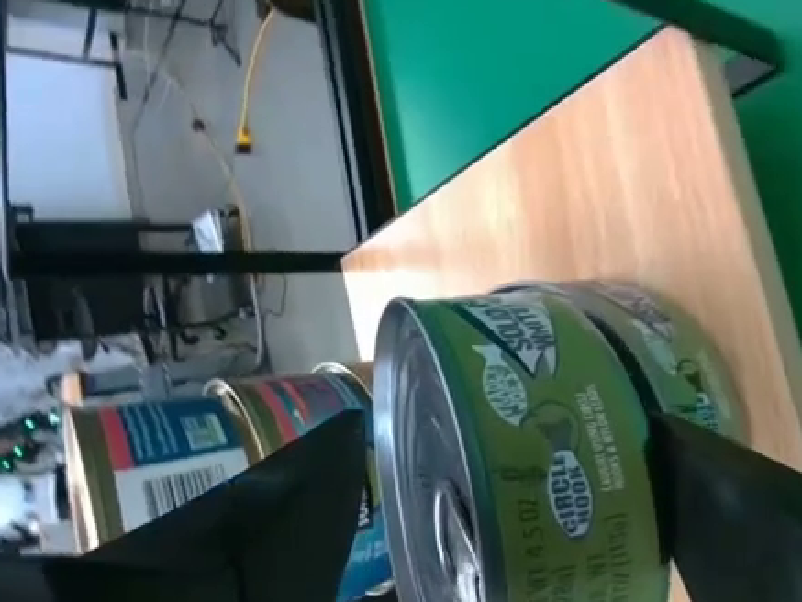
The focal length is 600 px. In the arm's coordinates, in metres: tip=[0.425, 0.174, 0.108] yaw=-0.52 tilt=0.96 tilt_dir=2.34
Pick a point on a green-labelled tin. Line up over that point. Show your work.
Green-labelled tin: at (555, 490)
Where the gripper would land: (513, 434)
Error right in the image ≈ 0.012 m
Error up in the image ≈ -0.006 m
Image right, in the arm's axes = (cos(yaw), sin(yaw)) = (cos(-0.52), sin(-0.52)) = (0.868, -0.497)
Image up, in the arm's axes = (-sin(yaw), cos(yaw)) = (0.497, 0.868)
Move = error right * image right + error up * image up = 0.012 * (0.868, -0.497) + (-0.006) * (0.497, 0.868) = (0.007, -0.011) m
Target = tip + move = (0.425, 0.174) + (0.007, -0.011) = (0.432, 0.163) m
Distance to move = sqrt(0.007^2 + (-0.011)^2) = 0.013 m
Lined up to begin with (within 0.02 m)? 0.013 < 0.02, so yes
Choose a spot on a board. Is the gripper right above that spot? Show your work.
Board: at (637, 197)
Where the gripper would land: (513, 434)
Error right in the image ≈ -0.023 m, after correcting for the viewing angle (in raw pixels, the point is right of the landing spot)
Error up in the image ≈ 0.048 m
Image right, in the arm's axes = (cos(yaw), sin(yaw)) = (cos(-0.52), sin(-0.52)) = (0.868, -0.497)
Image up, in the arm's axes = (-sin(yaw), cos(yaw)) = (0.497, 0.868)
Move = error right * image right + error up * image up = -0.023 * (0.868, -0.497) + 0.048 * (0.497, 0.868) = (0.004, 0.053) m
Target = tip + move = (0.425, 0.174) + (0.004, 0.053) = (0.429, 0.227) m
Distance to move = sqrt(0.004^2 + 0.053^2) = 0.053 m
Lined up (within 0.02 m)? 0.053 >= 0.02, so no
